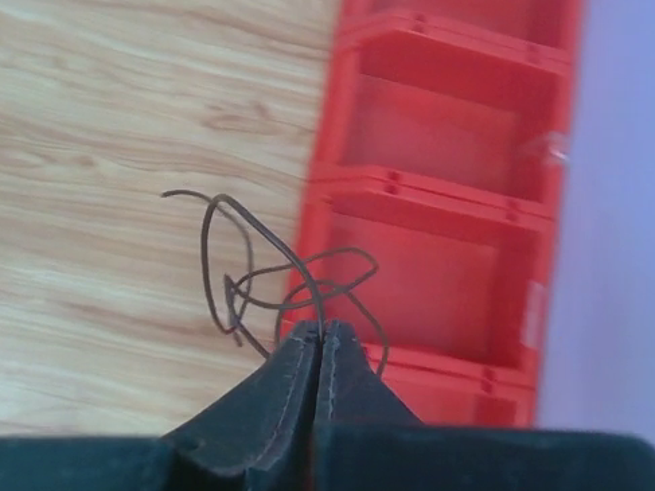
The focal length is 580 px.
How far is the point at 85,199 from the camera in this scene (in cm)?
44.6

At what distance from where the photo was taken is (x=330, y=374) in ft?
0.335

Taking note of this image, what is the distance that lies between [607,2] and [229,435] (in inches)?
17.62

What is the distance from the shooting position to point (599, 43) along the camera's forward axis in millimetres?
414

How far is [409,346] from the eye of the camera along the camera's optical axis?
461 millimetres

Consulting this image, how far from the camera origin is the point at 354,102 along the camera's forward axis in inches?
19.11

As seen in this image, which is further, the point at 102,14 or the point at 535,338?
the point at 102,14

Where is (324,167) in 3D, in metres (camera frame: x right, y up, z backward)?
(-0.002, 0.057, -0.428)

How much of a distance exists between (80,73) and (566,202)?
38.4 cm

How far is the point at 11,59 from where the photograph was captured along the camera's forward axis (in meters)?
0.455

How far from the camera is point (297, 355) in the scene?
4.52 inches

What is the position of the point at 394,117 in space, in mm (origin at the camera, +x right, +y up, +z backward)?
(57, 107, -489)

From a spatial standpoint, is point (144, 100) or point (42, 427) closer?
point (42, 427)

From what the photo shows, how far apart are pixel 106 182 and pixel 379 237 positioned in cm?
21.8

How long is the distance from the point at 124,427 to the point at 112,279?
4.36 inches

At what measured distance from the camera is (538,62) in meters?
0.429

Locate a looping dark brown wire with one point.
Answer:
(238,252)

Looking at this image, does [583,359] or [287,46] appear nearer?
[583,359]
